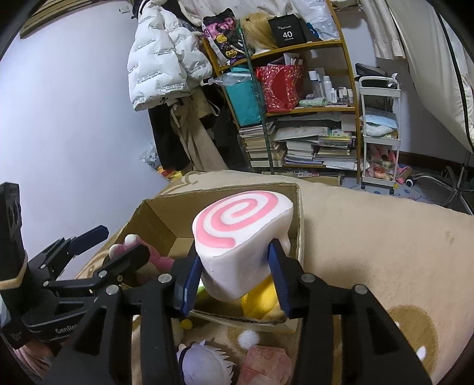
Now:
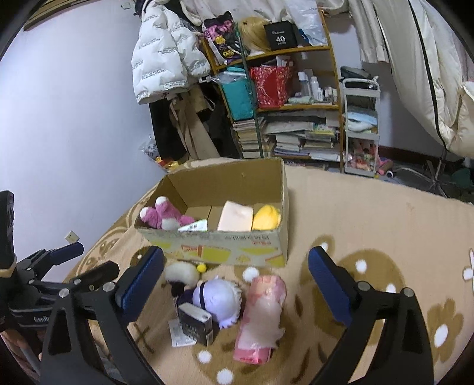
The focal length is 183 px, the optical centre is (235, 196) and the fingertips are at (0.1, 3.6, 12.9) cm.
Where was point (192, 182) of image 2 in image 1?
[179, 209]
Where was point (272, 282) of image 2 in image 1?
[275, 358]
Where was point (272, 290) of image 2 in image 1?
[273, 370]
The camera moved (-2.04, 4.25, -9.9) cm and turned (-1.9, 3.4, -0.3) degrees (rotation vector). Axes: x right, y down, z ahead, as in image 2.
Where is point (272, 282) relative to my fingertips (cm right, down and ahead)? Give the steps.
Match in image 1: (275, 358)
Lens distortion: too large to triangulate
Depth by eye ~ 23.8 cm
Right of the camera ~ 5.3 cm
Down from the camera ~ 12.2 cm
Offset = (right, down, depth) - fingertips = (5.3, 12.2, 23.8) - (0.1, 3.6, 12.9) = (5.2, 8.6, 10.9) cm
If I closed now, would that point be between the fingertips? no
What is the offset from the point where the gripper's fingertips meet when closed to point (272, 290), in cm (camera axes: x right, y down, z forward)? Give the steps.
Match in image 1: (273, 370)
Lens distortion: too large to triangulate
Depth by eye ~ 22.9 cm
Right of the camera ~ 5.1 cm
Down from the camera ~ 13.2 cm
Offset = (right, down, depth) - fingertips = (5.1, 13.2, 22.9) - (0.1, 3.6, 12.9) = (5.0, 9.6, 10.0) cm
If I closed now, would that point be between the fingertips? no
